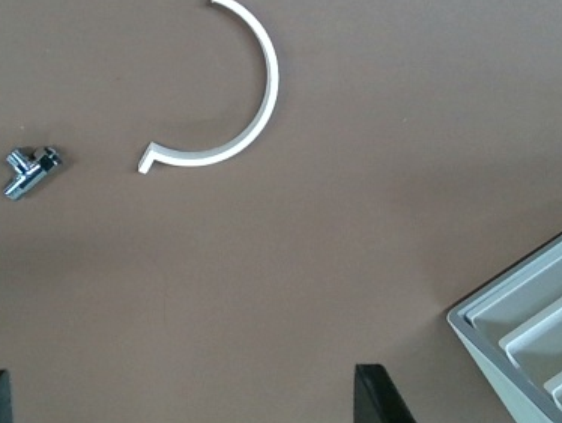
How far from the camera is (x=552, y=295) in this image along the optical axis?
0.637 metres

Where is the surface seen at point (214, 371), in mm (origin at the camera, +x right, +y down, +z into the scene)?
(-72, 168, 629)

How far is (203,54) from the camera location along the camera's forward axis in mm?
524

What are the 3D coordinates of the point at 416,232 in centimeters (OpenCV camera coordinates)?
(13.9, 2.0, 62.3)

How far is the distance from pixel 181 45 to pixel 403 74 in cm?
21.5

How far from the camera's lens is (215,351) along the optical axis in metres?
0.622

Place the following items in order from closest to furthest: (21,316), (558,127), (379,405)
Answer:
1. (379,405)
2. (21,316)
3. (558,127)

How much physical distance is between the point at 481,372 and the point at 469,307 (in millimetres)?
97

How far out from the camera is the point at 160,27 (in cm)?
50.9

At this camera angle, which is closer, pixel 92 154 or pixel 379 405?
pixel 379 405

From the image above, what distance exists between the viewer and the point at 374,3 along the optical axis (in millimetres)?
540

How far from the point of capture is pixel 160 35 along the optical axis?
51.1 centimetres

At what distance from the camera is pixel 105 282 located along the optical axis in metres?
0.575

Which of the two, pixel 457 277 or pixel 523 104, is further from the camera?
pixel 457 277

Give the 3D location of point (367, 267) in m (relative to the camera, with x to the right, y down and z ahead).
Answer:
(0.088, 0.056, 0.624)

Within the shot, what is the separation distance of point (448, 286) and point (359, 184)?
156 millimetres

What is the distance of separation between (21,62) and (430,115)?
0.392m

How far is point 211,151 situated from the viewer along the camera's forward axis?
21.65 inches

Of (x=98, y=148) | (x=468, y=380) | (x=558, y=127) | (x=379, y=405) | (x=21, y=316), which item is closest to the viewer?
(x=379, y=405)

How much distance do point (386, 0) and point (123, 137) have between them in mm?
278

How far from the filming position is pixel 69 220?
1.799 ft

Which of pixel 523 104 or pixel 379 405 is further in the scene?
pixel 523 104

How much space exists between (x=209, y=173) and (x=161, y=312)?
0.502 feet
